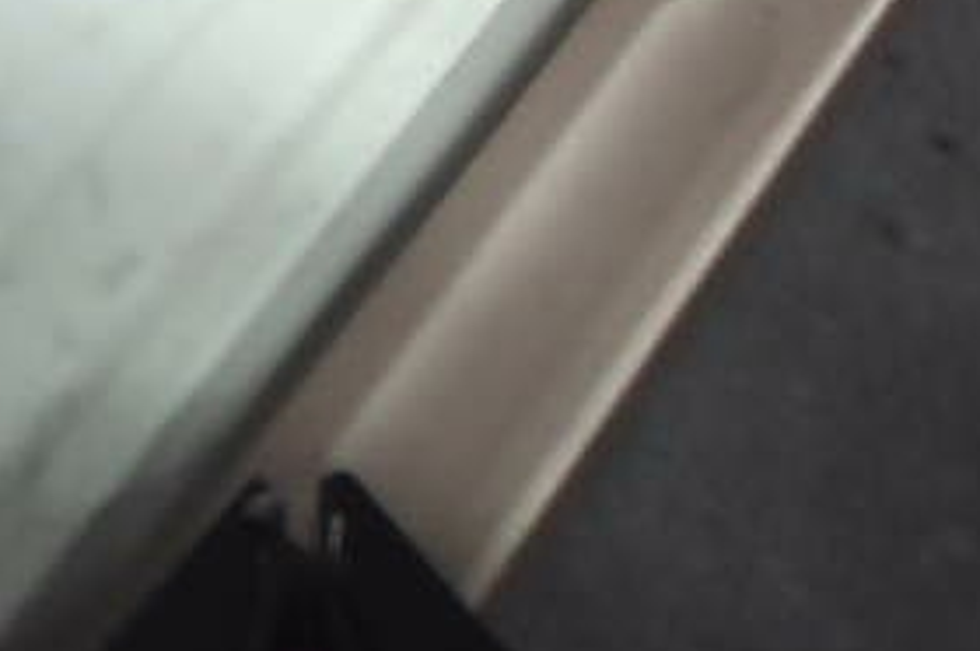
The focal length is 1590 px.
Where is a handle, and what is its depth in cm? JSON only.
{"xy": [628, 180], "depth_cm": 13.2}
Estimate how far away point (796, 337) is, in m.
0.330
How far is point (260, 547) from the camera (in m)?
0.106
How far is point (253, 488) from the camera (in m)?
0.117
